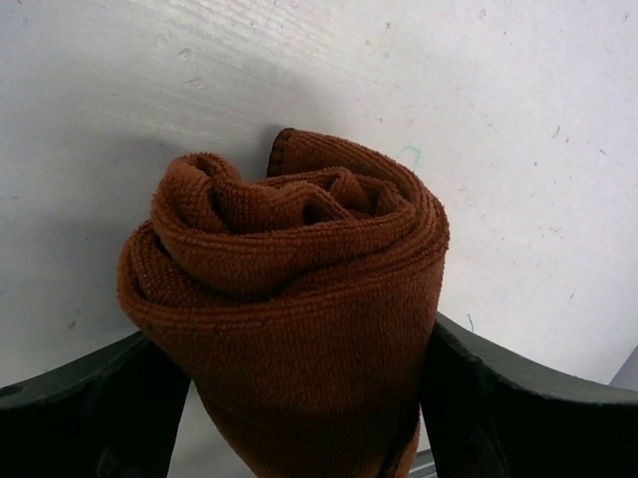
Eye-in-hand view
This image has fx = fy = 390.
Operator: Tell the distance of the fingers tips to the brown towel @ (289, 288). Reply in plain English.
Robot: About 6.8 cm from the brown towel @ (289, 288).
